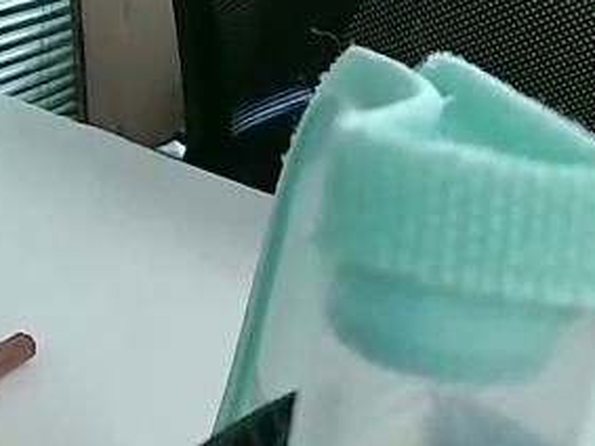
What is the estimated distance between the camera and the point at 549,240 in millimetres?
90

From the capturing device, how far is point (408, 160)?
0.09 meters

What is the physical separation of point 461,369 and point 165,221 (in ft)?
1.06

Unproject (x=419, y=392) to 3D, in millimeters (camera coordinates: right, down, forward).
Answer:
(12, 17, 97)

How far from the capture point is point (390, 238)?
3.61 inches

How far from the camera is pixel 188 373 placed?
0.34 metres

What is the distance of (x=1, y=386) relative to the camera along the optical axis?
32.3 centimetres

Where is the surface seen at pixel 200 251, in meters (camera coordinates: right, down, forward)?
(-0.039, 0.012, 0.398)

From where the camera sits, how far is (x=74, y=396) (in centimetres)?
32.3

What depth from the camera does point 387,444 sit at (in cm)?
10.0

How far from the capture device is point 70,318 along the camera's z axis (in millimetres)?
354

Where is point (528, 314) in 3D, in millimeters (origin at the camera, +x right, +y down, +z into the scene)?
(23, 9, 92)

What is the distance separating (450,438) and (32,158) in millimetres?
362

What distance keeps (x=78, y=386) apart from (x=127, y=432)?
26 millimetres

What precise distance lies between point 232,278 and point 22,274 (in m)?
0.08

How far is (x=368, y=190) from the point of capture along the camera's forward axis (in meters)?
0.09

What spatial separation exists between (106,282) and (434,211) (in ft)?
0.97
